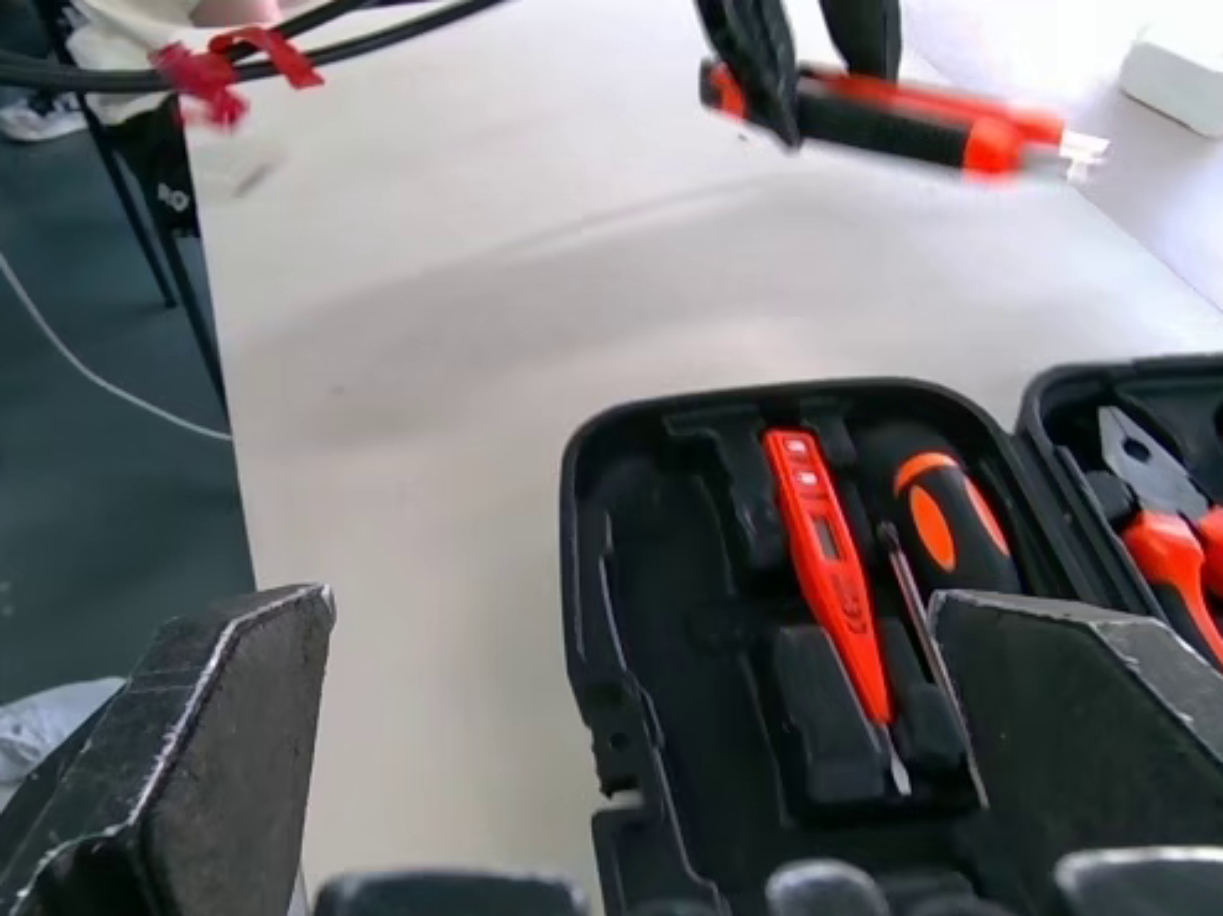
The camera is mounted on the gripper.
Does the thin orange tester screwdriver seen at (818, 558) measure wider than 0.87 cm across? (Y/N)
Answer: Y.
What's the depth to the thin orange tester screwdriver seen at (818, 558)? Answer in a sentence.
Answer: Seen from the camera, the thin orange tester screwdriver seen at (818, 558) lies at a depth of 27.2 cm.
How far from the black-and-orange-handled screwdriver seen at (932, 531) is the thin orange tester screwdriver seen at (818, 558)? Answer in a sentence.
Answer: The direct distance between the thin orange tester screwdriver seen at (818, 558) and the black-and-orange-handled screwdriver seen at (932, 531) works out to 3.5 cm.
